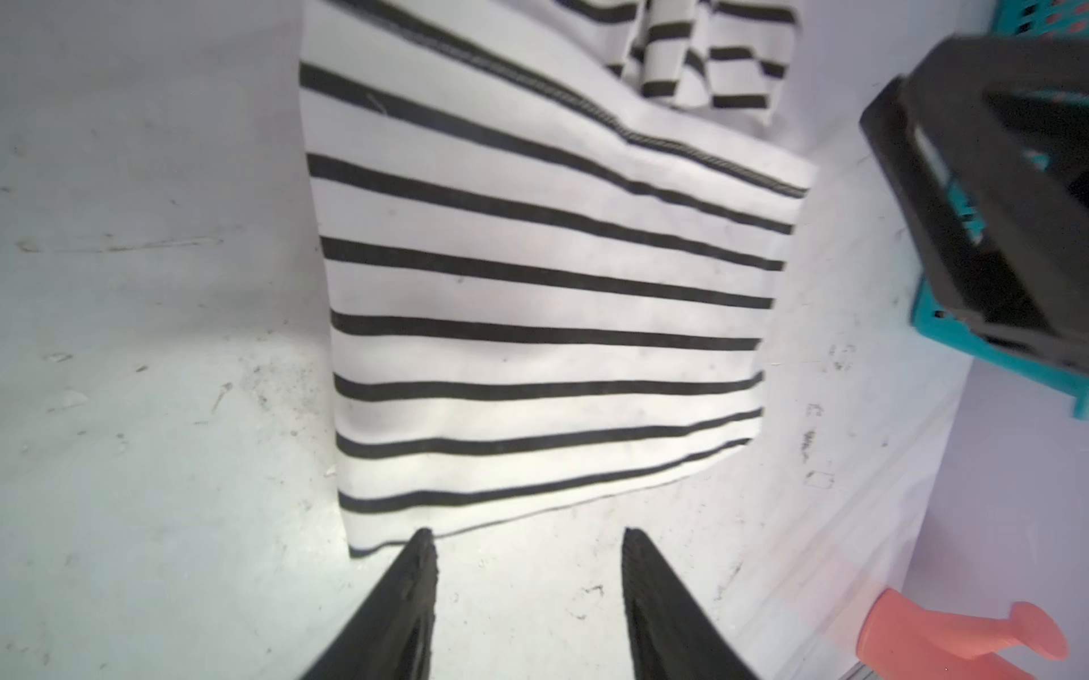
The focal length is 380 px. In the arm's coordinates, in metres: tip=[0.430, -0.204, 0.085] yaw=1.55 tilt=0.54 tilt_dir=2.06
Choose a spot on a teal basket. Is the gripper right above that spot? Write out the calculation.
Teal basket: at (939, 327)
Going straight down, the gripper lands at: (463, 439)
Offset right in the picture ≈ 0.408 m
Offset up in the picture ≈ 0.006 m
Picture right, in the arm's axes = (cos(yaw), sin(yaw)) = (cos(1.55), sin(1.55)) = (0.021, 1.000)
Picture up, in the arm's axes = (-sin(yaw), cos(yaw)) = (-1.000, 0.021)
Move = offset right × picture right + offset up × picture up = 0.408 × (0.021, 1.000) + 0.006 × (-1.000, 0.021) = (0.003, 0.408) m
New position = tip + move = (0.430, -0.204) + (0.003, 0.408) = (0.433, 0.204) m
Length of the move = √(0.003² + 0.408²) = 0.408 m
Lined up (within 0.02 m)? 0.408 ≥ 0.02, so no
